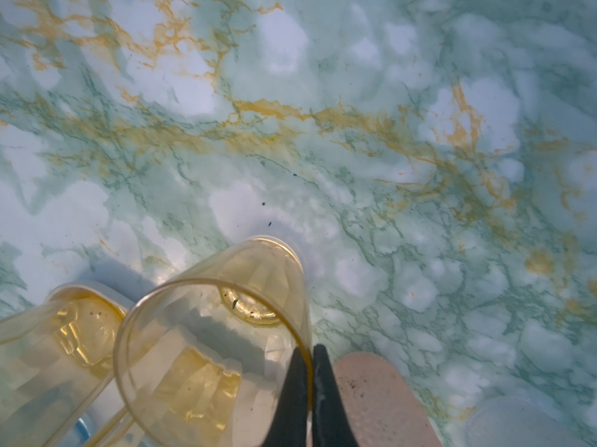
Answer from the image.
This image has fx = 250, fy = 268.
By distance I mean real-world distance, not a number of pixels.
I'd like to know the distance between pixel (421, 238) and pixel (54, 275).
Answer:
26.0 centimetres
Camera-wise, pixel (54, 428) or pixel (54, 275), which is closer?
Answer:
Pixel (54, 428)
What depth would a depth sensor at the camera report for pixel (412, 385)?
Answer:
16.8 centimetres
